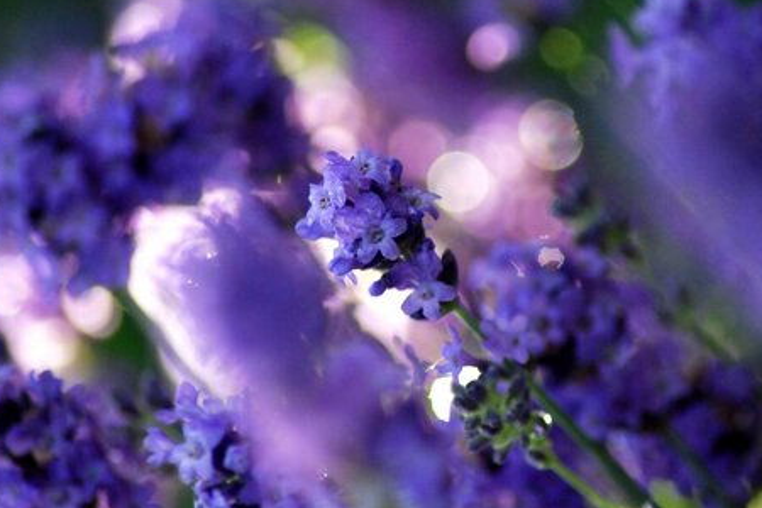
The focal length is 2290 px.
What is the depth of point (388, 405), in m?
0.334
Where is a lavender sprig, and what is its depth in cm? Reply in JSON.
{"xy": [380, 231], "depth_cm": 30.7}
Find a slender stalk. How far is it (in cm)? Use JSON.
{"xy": [600, 502], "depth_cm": 32.0}
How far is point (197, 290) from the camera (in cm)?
34.4
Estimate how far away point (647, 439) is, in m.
0.351
